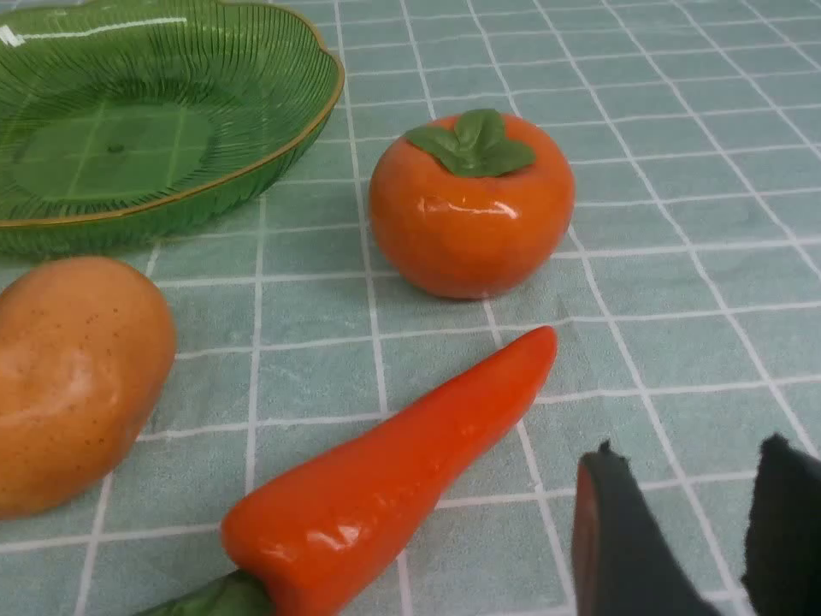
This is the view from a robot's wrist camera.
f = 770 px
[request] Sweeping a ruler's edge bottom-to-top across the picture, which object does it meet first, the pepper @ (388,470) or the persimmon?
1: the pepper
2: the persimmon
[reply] 1
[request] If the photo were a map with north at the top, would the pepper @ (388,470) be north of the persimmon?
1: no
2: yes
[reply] 1
